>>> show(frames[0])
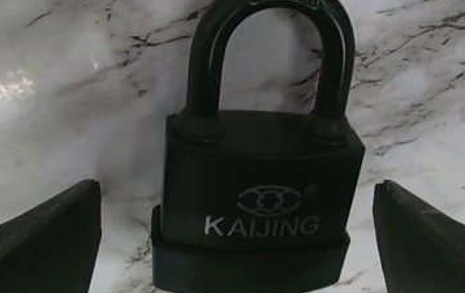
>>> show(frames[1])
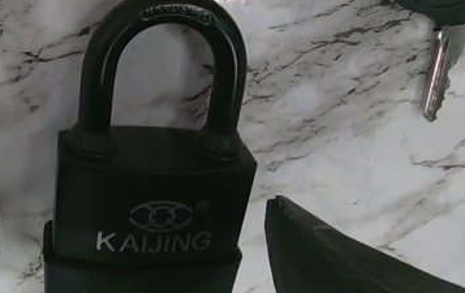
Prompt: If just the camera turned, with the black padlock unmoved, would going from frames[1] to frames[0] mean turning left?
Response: yes

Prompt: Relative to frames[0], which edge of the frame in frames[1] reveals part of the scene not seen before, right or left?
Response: right

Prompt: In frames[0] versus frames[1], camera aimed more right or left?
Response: left

